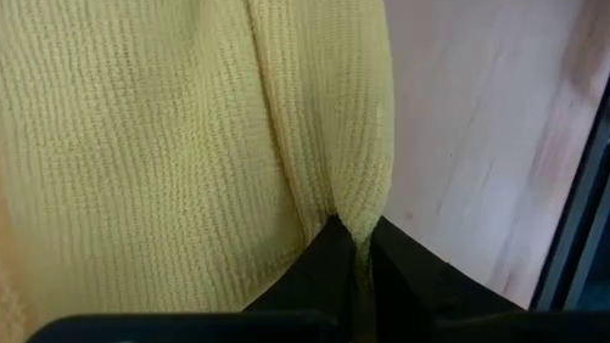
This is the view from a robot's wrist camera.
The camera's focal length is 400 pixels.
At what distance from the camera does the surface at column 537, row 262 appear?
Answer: 145 millimetres
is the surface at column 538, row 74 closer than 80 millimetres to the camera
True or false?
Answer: False
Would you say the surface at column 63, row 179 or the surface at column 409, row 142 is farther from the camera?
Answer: The surface at column 409, row 142
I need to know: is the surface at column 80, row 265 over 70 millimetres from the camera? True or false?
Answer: True
